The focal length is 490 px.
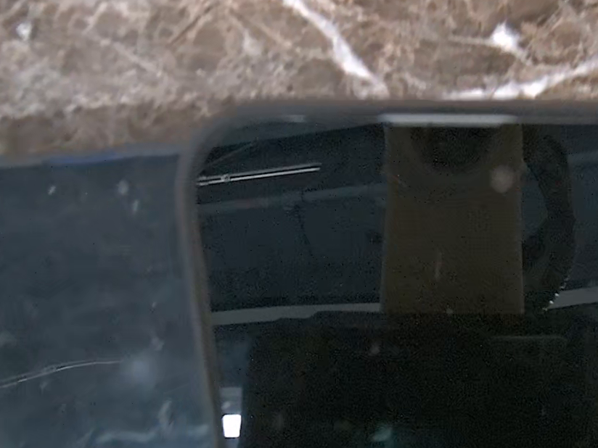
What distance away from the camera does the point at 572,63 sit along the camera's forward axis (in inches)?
5.32

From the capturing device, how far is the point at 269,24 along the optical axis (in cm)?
14.8

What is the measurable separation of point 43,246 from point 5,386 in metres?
0.034

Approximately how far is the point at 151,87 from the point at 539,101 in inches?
4.22

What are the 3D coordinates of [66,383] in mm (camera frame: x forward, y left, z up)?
(141, 55, -39)

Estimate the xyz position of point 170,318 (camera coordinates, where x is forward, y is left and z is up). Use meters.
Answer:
(0.138, 0.030, -0.024)

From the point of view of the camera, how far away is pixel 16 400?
0.470ft

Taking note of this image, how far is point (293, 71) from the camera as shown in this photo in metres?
0.147

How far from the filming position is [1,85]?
15.6cm

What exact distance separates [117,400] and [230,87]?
0.083 meters

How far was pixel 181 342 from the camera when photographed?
0.451 feet

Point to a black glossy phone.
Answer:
[443, 312]

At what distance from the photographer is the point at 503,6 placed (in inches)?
5.46

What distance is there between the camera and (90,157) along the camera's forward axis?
0.141 metres

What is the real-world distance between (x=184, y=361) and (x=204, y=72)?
72 mm
